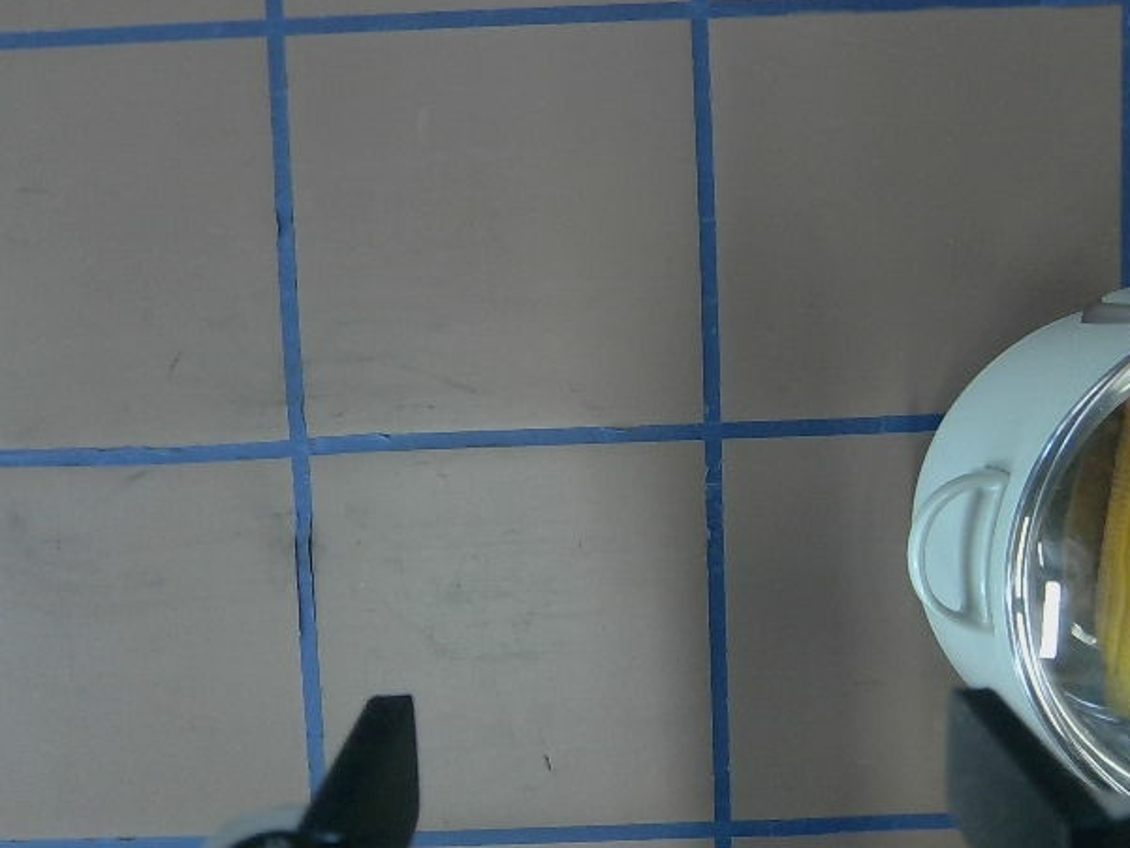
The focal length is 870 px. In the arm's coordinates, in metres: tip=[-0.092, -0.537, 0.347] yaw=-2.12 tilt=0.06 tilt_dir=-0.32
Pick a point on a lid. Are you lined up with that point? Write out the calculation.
Lid: pixel (1104, 566)
Where the gripper would land: (637, 470)
Error right in the image ≈ 0.238 m
Error up in the image ≈ -0.043 m
Image right, in the arm's axes = (cos(yaw), sin(yaw)) = (cos(-2.12), sin(-2.12)) = (-0.522, -0.853)
Image up, in the arm's axes = (-sin(yaw), cos(yaw)) = (0.853, -0.522)
Move = error right · image right + error up · image up = 0.238 · (-0.522, -0.853) + (-0.043) · (0.853, -0.522) = (-0.161, -0.181) m
Goal = tip + move = (-0.092, -0.537) + (-0.161, -0.181) = (-0.253, -0.718) m
Length of the move = √((-0.161)² + (-0.181)²) = 0.242 m
Lined up (within 0.02 m)? 0.242 ≥ 0.02, so no
